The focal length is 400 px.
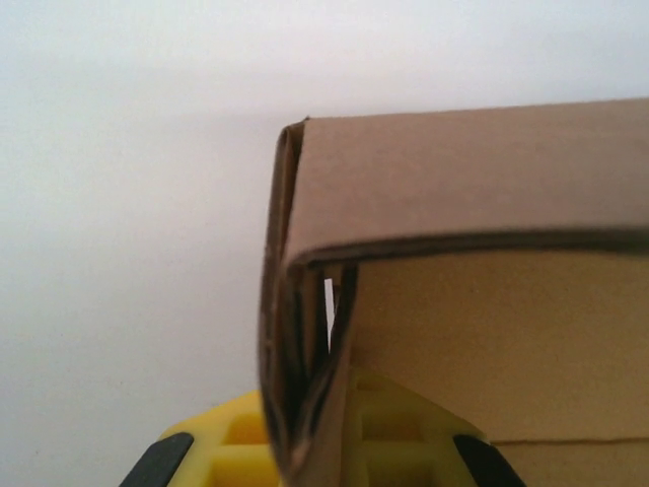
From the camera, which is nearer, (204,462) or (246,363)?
(204,462)

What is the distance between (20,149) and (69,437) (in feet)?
0.410

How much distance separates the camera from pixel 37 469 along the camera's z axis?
0.129m

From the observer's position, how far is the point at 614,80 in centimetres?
23.6

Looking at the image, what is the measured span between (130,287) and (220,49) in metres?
0.136

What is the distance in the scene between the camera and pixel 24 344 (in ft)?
0.470

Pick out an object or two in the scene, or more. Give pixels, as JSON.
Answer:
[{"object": "paper box", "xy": [466, 203]}]

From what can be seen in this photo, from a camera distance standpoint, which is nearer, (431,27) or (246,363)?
(246,363)

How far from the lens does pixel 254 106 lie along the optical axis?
7.83 inches

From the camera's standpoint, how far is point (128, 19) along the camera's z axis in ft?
0.701

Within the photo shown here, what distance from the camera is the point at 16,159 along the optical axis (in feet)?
0.567

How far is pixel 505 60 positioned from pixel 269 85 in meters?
0.141

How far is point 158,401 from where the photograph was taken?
0.462ft

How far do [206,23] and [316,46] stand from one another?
0.205 feet

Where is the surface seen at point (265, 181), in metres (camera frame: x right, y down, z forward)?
(-0.026, -0.029, 0.182)

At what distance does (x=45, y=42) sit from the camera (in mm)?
201

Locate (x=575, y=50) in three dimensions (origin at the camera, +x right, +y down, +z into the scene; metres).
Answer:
(0.158, -0.120, 0.244)

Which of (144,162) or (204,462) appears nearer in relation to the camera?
(204,462)
